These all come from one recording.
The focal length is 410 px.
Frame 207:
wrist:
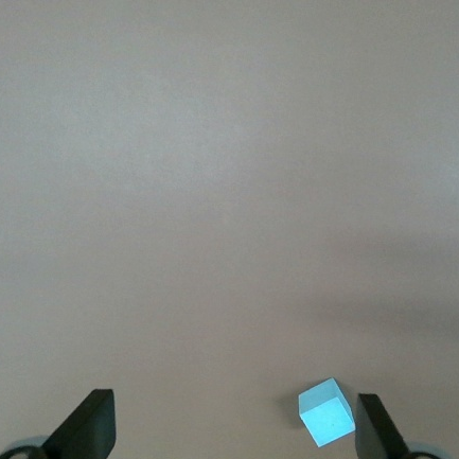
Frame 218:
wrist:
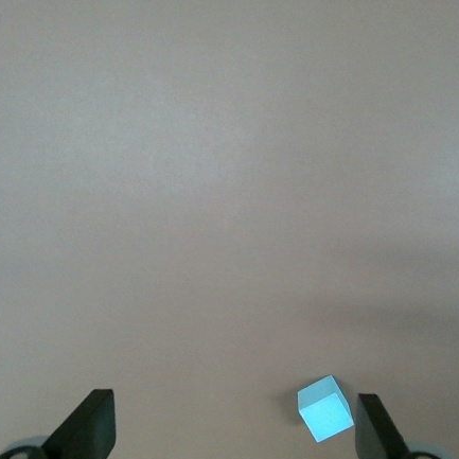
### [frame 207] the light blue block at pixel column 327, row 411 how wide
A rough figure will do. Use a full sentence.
The real width of the light blue block at pixel column 327, row 411 is roughly 0.07 m.

